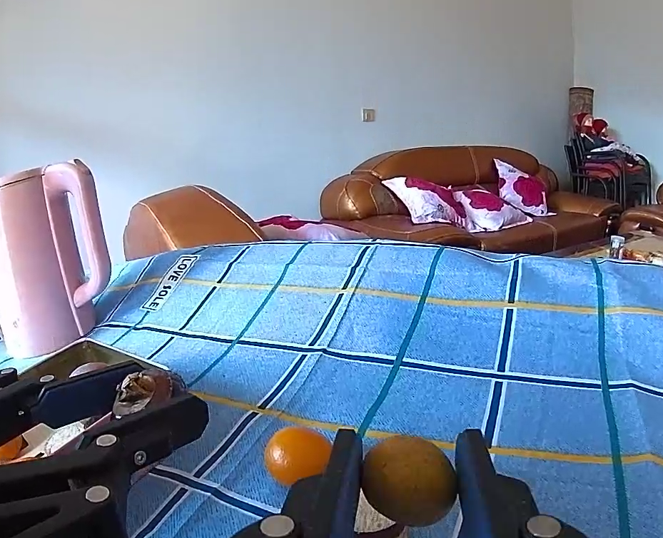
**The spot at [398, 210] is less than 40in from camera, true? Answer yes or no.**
No.

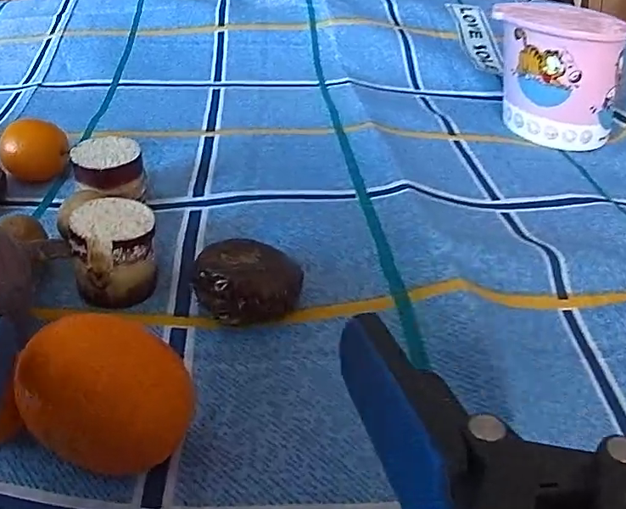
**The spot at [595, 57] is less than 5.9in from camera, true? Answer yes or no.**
No.

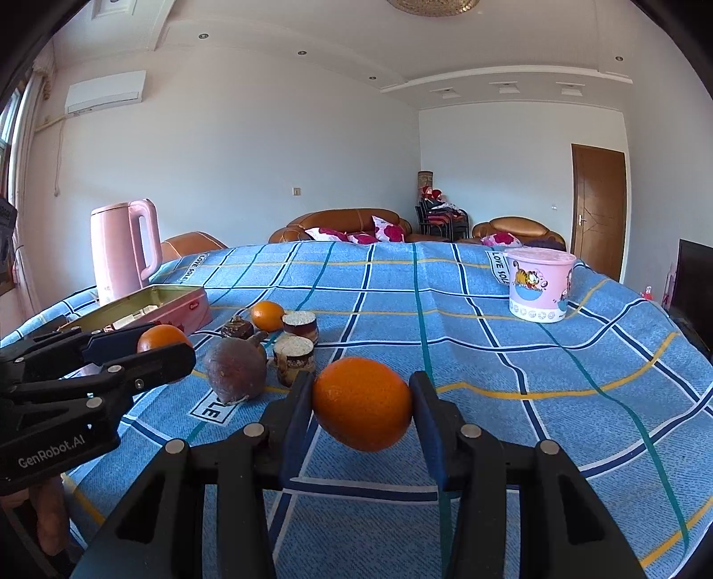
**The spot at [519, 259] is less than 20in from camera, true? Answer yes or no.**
Yes.

